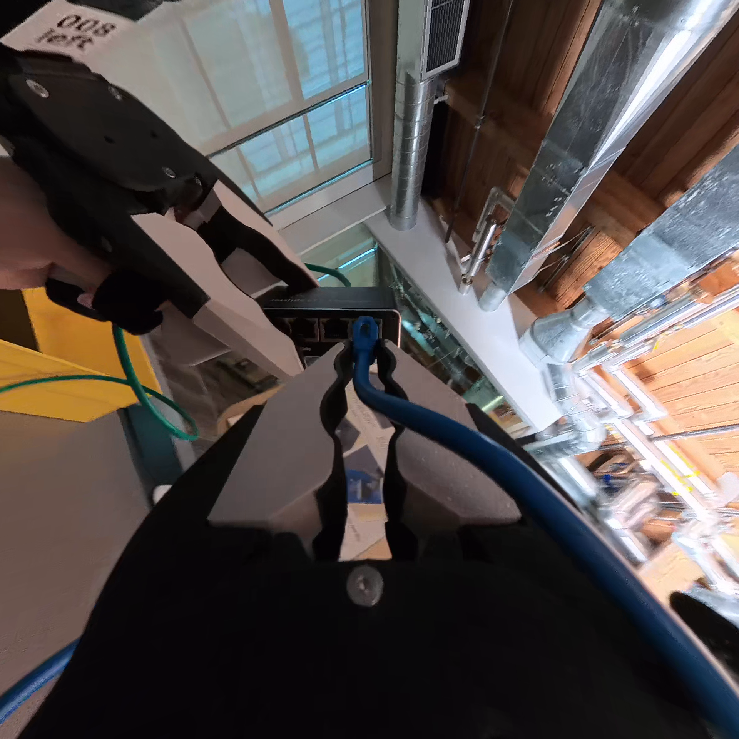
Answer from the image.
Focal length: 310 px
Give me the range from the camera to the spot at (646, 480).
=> About 9 feet
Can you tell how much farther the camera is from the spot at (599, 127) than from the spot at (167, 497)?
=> About 5 feet
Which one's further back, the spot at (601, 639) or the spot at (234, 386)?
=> The spot at (234, 386)
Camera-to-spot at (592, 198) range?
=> About 7 feet
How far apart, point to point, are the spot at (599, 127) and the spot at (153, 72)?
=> About 9 feet
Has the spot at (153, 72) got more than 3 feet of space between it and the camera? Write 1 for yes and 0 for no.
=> 1
